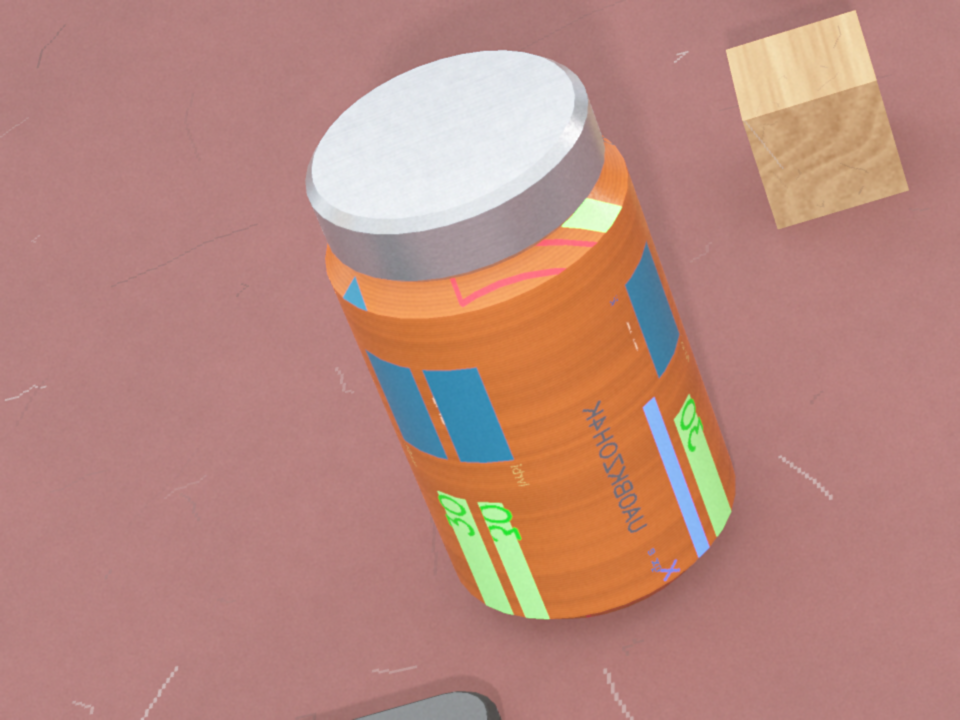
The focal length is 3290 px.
please estimate depth for the jar at 521,334
(A) 605 mm
(B) 1089 mm
=> (A) 605 mm
what's the gap in depth from the spot at pixel 562,372 to the spot at pixel 850,140
(A) 111 mm
(B) 227 mm
(C) 55 mm
=> (A) 111 mm
Which sits closer to the camera, the spot at pixel 523,67 or the block at 816,120, in this frame?
(A) the spot at pixel 523,67
(B) the block at 816,120
=> (A) the spot at pixel 523,67
Tell me how far into the scene the spot at pixel 665,334 sits, measured from the camera.
(A) 882 mm
(B) 629 mm
=> (B) 629 mm
From the camera, how far is the spot at pixel 747,581?
(A) 283 mm
(B) 428 mm
(C) 648 mm
=> (C) 648 mm
please estimate depth for the spot at pixel 499,563
(A) 1132 mm
(B) 643 mm
=> (B) 643 mm
